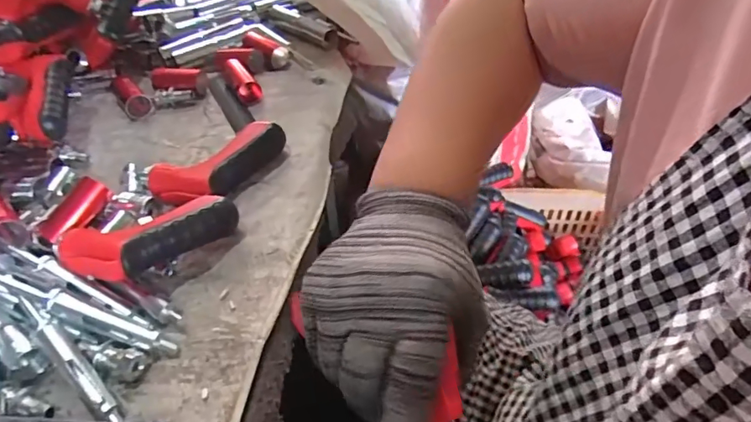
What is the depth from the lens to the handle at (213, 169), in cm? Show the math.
Edges: (152, 195), (286, 137)
Real size parallel to the image plane ≈ 14.4 cm
Size in the image = sqrt((286 - 152)^2 + (195 - 137)^2) = 146 px
Focal length ≈ 490 px
Depth = focal length * real size / size in the image = 490 * 14.4 / 146 = 48.3 cm
